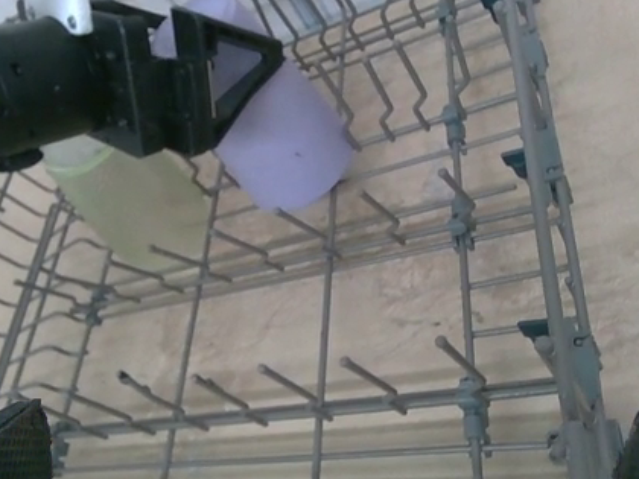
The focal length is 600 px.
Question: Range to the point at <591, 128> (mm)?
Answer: 381 millimeters

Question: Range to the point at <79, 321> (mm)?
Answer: 540 millimeters

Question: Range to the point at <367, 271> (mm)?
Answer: 413 millimeters

